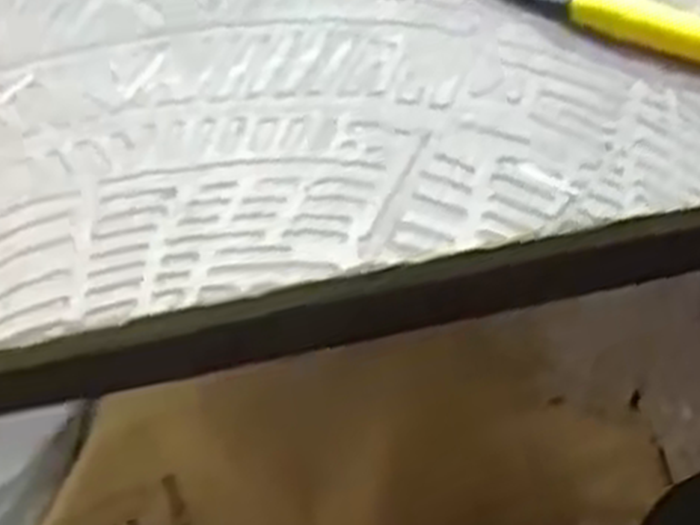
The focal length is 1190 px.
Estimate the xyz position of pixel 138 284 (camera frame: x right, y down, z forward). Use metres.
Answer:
(-0.058, 0.006, 0.345)

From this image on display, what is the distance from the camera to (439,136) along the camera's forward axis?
1.175 feet

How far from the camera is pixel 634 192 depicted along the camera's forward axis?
339 mm

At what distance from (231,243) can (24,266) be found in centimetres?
5.8

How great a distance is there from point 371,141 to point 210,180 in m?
0.05

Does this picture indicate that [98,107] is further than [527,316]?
No

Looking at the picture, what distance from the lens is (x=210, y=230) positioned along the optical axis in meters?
0.35

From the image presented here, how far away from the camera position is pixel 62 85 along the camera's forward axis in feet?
1.26

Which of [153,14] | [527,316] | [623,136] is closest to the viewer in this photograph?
[623,136]

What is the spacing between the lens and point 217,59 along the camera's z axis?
0.38 metres

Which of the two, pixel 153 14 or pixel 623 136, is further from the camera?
pixel 153 14

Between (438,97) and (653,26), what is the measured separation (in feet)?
0.23

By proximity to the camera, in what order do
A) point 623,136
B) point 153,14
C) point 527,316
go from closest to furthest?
point 623,136 → point 153,14 → point 527,316

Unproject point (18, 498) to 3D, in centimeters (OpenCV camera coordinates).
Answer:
(-28.1, 20.4, 107.6)

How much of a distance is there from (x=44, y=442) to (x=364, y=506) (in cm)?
27.8

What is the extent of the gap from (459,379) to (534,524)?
14.8cm

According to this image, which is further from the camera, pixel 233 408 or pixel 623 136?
pixel 233 408

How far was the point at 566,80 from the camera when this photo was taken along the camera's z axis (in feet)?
1.19

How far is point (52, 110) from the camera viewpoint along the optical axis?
0.38m

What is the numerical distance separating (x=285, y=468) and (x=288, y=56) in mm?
723

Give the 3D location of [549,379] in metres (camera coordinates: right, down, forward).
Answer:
(0.171, 0.101, 1.008)

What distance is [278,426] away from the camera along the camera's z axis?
3.462ft

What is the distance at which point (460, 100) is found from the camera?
1.195 ft
